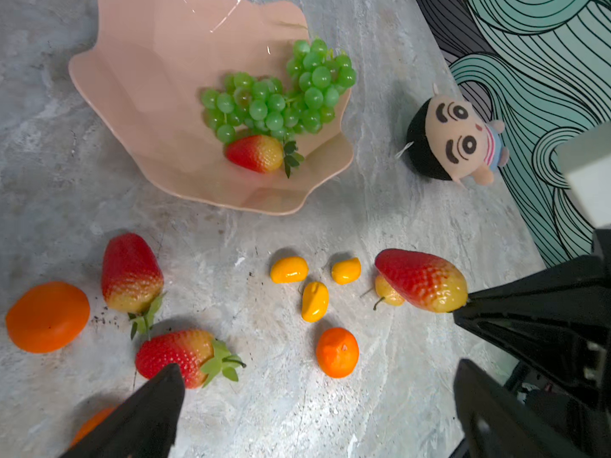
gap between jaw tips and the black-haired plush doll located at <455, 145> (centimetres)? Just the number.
35.4
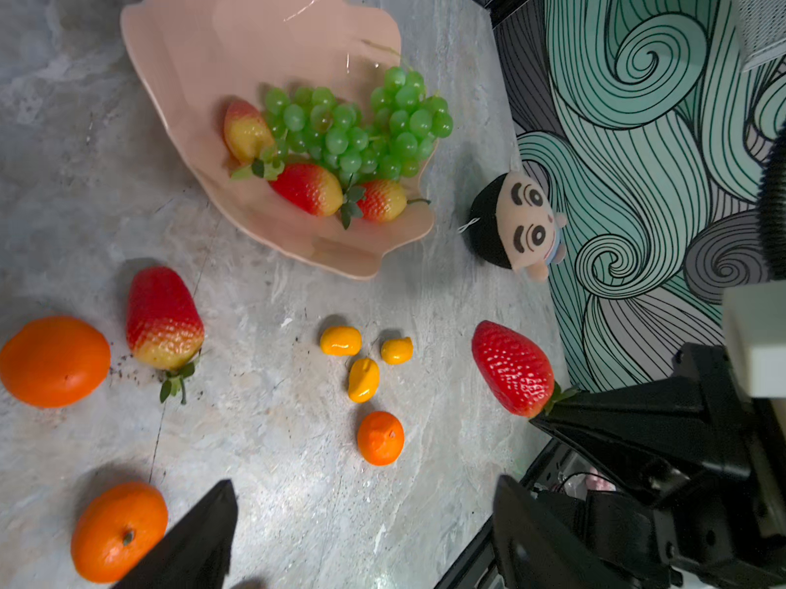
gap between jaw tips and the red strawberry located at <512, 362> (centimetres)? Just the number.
11.8
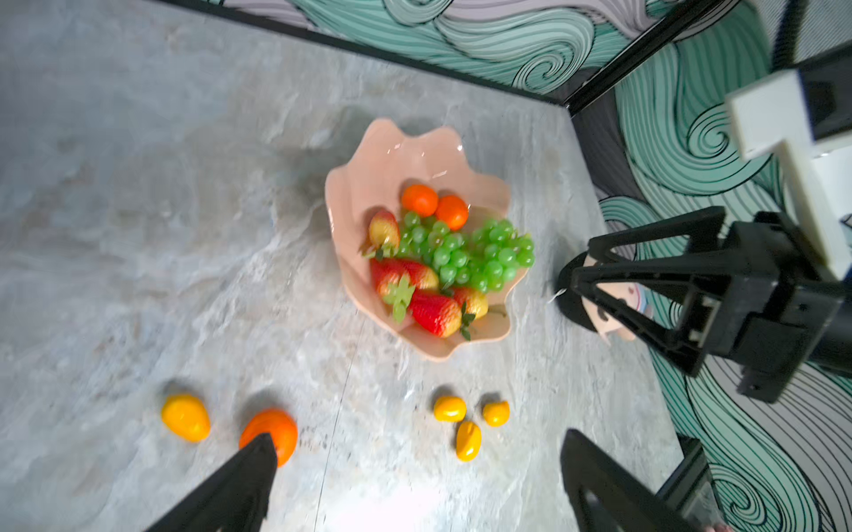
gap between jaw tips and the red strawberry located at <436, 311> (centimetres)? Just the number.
20.9
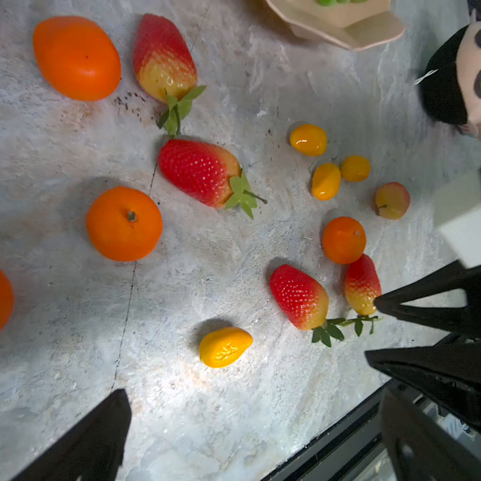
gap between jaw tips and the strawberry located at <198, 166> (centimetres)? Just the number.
13.6
